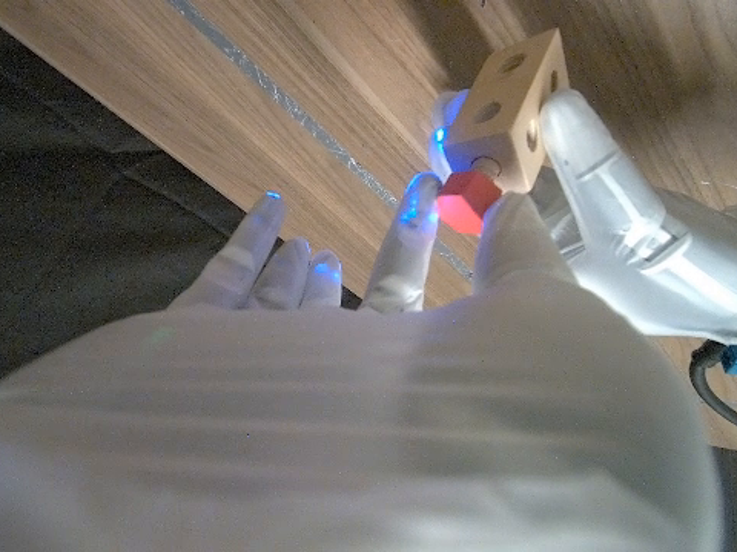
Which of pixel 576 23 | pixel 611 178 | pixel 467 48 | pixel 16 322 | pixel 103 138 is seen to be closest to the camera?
pixel 611 178

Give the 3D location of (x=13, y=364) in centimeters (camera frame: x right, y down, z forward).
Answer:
(-43.0, 9.9, 36.3)

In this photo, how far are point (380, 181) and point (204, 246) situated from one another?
306mm

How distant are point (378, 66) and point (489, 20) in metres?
0.086

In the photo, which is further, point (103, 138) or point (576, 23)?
point (103, 138)

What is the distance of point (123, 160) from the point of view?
18.43 inches

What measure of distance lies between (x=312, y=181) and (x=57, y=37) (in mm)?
334

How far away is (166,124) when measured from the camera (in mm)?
441

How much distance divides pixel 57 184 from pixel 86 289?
0.133 m

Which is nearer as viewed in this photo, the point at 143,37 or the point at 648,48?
the point at 648,48

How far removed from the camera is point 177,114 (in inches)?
16.35

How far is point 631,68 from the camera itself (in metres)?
0.245

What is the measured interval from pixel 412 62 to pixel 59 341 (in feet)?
1.647

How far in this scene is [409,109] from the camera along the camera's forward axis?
316mm

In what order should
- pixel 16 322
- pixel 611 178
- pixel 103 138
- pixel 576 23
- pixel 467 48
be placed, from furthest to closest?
pixel 103 138, pixel 16 322, pixel 467 48, pixel 576 23, pixel 611 178

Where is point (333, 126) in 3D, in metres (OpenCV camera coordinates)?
(-0.038, -0.143, 0.357)

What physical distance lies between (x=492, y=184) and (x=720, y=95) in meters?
0.217

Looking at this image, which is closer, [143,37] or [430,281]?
[143,37]

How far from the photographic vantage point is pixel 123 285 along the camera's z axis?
0.446 m

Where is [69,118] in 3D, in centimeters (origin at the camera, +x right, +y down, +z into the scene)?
(-40.6, -19.8, 42.6)

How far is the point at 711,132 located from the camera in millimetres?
264

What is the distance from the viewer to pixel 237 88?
1.156ft

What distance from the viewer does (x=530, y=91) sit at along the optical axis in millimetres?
131
